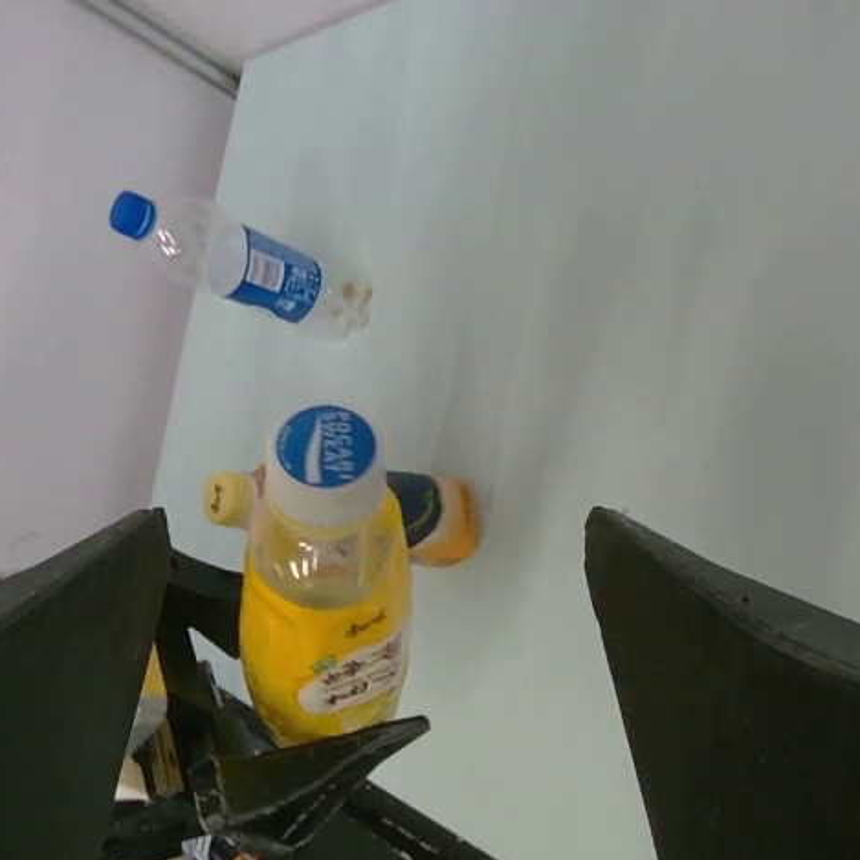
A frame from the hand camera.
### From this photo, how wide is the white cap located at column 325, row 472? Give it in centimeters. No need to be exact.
3 centimeters

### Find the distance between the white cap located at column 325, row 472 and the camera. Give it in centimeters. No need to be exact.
18 centimeters

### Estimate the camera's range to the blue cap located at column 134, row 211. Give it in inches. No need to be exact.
19 inches

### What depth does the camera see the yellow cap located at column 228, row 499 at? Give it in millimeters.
385 millimeters

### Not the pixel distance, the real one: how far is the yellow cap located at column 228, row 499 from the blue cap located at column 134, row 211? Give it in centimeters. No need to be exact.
24 centimeters

